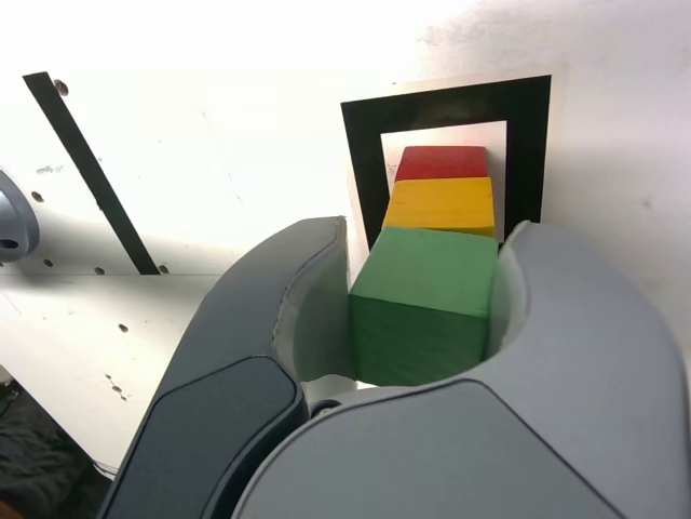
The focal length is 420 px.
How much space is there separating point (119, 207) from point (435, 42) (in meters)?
0.23

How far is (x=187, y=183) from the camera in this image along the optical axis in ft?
0.88

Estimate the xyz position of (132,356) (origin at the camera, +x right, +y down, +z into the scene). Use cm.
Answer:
(-20.5, 9.4, 40.8)

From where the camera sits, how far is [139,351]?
1.315 ft

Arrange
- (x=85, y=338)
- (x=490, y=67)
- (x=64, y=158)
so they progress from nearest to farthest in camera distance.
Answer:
(x=490, y=67)
(x=64, y=158)
(x=85, y=338)

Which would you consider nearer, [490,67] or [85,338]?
[490,67]

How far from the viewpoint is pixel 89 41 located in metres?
0.23

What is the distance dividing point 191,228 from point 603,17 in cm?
25.3

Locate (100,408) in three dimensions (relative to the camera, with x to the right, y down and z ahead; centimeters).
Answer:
(-28.7, 17.6, 49.6)

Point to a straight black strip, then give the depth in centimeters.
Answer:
[92, 174], 28.2 centimeters

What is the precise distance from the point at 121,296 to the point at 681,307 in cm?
39.7

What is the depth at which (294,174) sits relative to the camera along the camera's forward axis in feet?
0.80

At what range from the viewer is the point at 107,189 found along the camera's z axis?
11.29 inches

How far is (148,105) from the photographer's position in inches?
9.46

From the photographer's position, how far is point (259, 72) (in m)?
0.21

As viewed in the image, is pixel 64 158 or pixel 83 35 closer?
pixel 83 35

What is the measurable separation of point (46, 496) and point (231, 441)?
1.03m

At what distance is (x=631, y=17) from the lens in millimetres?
166
